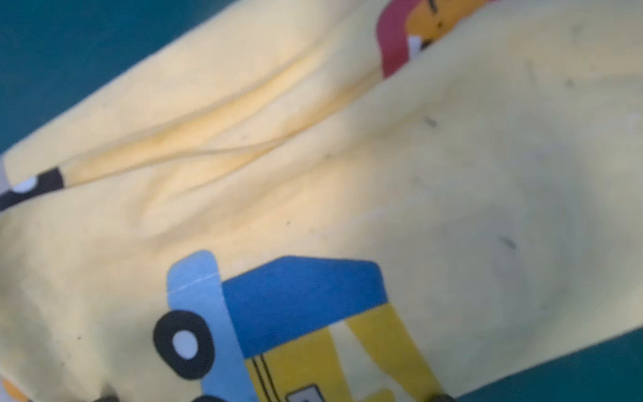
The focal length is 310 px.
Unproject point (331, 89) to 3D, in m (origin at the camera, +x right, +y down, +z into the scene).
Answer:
(0.002, -0.028, 0.087)

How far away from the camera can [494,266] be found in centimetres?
9.0

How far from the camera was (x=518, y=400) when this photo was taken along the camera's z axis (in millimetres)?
103

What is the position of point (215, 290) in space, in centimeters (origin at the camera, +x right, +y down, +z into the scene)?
(-3.0, 2.3, 8.4)

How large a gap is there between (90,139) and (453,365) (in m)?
0.12

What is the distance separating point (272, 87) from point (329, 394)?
8.4 centimetres

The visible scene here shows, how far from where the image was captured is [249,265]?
84 millimetres

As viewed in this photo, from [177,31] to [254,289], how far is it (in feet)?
0.23

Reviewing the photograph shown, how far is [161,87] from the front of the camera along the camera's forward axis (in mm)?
85

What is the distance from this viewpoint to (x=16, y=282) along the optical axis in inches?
3.08

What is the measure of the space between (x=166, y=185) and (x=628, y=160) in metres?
0.12

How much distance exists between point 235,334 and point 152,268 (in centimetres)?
2.9

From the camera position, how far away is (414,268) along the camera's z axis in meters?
0.09

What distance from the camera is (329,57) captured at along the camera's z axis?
8.7cm

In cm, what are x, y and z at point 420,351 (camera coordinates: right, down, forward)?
(2.7, 4.0, 9.1)

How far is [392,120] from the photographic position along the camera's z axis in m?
0.09

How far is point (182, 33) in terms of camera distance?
3.32 inches

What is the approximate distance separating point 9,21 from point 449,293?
14.2 cm
